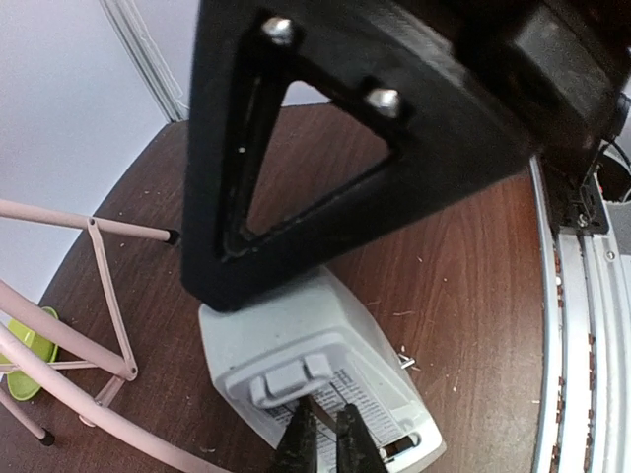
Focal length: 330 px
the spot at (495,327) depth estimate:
24.8 cm.
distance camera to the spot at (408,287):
29.3 cm.
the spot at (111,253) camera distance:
43.9 cm.
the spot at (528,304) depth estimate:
25.0 cm.
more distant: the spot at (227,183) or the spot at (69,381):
The spot at (69,381).
